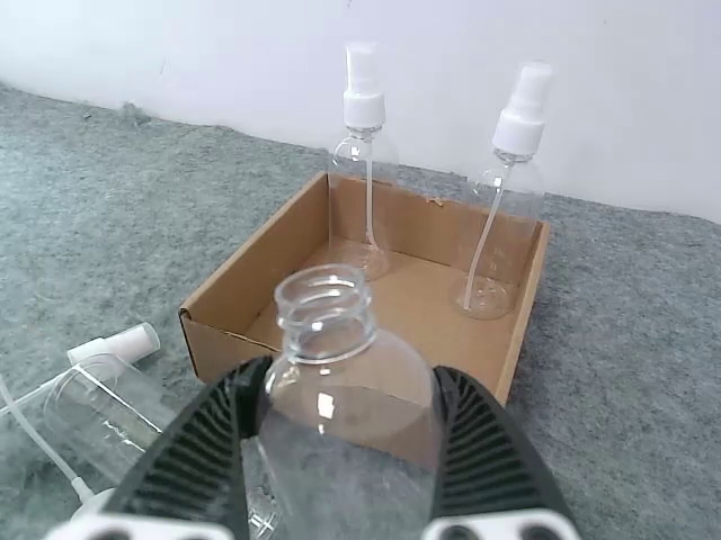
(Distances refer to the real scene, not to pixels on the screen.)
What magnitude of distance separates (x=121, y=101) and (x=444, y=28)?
33.9cm

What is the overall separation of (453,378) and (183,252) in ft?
0.92

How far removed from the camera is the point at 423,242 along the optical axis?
1.105 ft

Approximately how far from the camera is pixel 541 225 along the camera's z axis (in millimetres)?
289

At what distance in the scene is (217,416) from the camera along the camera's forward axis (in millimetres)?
103

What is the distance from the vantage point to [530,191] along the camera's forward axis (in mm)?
261

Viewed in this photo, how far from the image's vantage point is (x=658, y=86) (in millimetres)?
357

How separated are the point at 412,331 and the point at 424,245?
0.07 metres

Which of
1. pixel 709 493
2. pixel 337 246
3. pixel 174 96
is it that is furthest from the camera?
pixel 174 96

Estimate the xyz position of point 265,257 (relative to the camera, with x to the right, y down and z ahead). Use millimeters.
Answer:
(-52, -6, 292)

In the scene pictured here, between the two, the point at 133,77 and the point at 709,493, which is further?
the point at 133,77

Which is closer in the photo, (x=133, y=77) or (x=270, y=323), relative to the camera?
(x=270, y=323)

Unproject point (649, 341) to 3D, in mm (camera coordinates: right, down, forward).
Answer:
(163, 41, 284)

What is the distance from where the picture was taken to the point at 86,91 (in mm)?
532

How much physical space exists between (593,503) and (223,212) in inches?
11.92

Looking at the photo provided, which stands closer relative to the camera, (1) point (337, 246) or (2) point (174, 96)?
(1) point (337, 246)

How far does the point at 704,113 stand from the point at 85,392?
16.77 inches

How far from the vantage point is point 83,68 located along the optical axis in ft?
1.69

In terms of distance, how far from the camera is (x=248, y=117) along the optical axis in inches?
19.02

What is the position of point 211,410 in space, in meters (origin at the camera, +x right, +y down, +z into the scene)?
(-0.029, 0.029, 0.104)

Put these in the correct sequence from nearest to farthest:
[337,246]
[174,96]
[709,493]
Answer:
[709,493]
[337,246]
[174,96]

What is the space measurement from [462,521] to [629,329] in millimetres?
256

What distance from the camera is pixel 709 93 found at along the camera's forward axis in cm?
34.8
